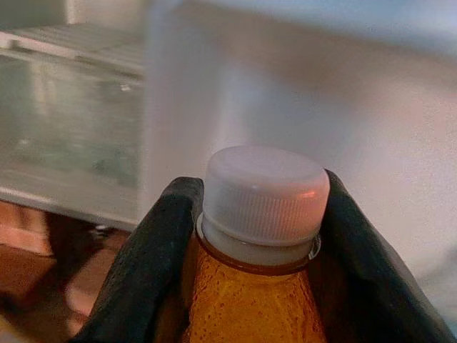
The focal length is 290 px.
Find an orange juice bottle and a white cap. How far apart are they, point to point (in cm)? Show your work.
Orange juice bottle: at (259, 221), depth ≈ 6.0 cm
White cap: at (267, 193), depth ≈ 5.9 cm
Difference across the image ≈ 0.6 cm
Depth difference = 6.0 - 5.9 = 0.1 cm
Straight-line distance = √(difference across the image² + depth difference²) = √(0.6² + 0.1²) = 0.6 cm
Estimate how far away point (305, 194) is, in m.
0.061
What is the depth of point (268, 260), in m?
0.063
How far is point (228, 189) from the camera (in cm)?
6.2
